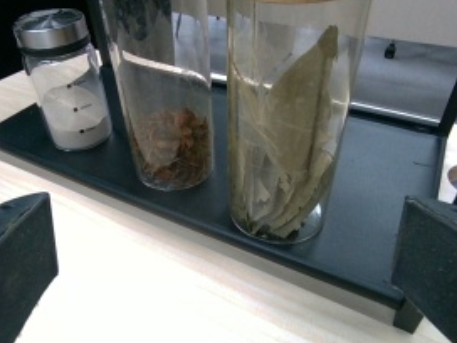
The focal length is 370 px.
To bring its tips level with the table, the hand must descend 11 cm.
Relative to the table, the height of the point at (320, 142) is 8 cm.
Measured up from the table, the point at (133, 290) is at 0 cm.
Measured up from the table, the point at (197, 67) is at 10 cm.
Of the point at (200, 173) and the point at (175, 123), the point at (175, 123) is higher.
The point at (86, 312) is 0 cm above the table.
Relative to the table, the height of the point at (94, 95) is 6 cm.
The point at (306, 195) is 5 cm above the table.
